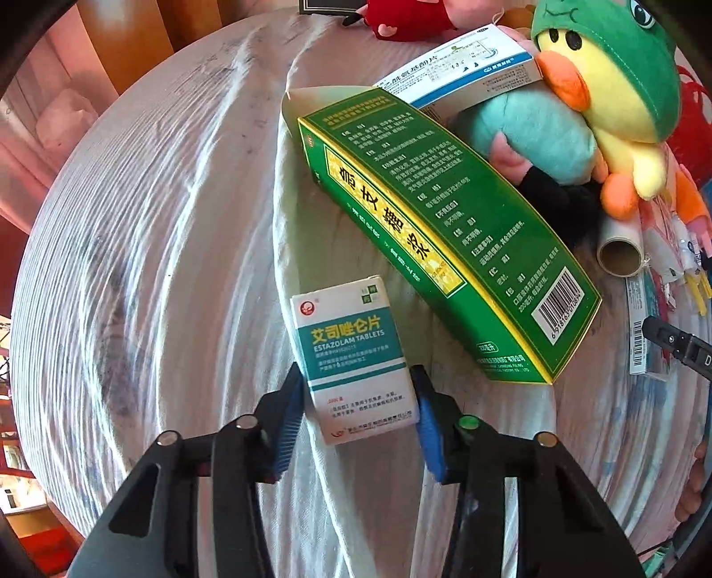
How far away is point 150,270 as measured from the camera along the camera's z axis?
0.140 metres

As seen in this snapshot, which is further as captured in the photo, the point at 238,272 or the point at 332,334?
the point at 238,272

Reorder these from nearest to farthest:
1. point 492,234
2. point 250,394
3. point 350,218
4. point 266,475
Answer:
point 266,475
point 492,234
point 250,394
point 350,218

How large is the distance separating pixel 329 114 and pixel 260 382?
5.42 inches

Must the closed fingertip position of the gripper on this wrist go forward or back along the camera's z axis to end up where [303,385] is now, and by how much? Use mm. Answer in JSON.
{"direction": "back", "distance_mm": 25}

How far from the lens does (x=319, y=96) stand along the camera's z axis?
131mm

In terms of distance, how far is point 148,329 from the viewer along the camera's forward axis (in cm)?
13.0

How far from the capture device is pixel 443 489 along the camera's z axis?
11.2cm

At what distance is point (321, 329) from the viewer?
4.06 inches

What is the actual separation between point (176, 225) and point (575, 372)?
27.8 centimetres

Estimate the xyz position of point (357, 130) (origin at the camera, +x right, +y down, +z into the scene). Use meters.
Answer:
(0.001, -0.079, 0.110)

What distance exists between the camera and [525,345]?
0.282 feet

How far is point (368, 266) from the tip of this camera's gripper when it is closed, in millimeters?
55

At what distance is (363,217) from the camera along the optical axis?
134 millimetres

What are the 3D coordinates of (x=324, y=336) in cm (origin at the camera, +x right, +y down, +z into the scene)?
(-1.2, 1.4, 10.2)

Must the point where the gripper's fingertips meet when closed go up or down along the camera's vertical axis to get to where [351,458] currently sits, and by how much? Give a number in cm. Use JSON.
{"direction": "down", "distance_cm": 4.1}

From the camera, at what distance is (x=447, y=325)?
13.2 centimetres

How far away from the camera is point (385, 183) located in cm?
10.2

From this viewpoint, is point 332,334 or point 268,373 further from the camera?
point 268,373

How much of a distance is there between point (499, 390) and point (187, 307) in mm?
178

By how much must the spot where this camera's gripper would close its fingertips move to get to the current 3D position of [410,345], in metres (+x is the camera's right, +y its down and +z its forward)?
(0.028, -0.012, 0.002)

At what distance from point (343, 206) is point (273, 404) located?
10.7 centimetres

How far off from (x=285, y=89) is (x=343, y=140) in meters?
0.156

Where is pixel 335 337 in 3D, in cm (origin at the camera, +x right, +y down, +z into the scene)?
(-0.7, 1.4, 10.2)

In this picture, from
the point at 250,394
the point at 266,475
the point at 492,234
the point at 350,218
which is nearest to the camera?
the point at 266,475
